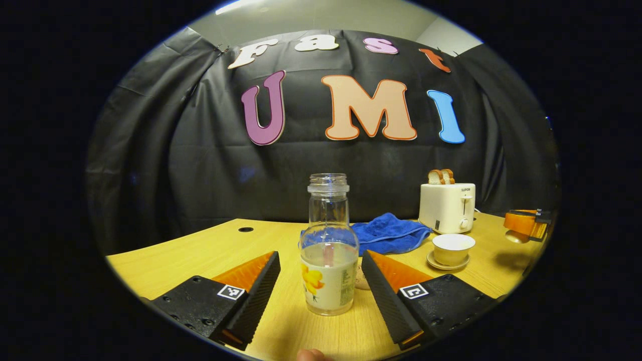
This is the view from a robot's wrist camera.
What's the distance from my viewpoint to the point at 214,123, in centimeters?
Around 62.8 cm.
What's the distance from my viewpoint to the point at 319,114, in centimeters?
Around 54.8 cm.
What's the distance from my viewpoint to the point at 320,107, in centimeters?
Around 54.5 cm.
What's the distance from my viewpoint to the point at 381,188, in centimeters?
Around 55.8 cm.
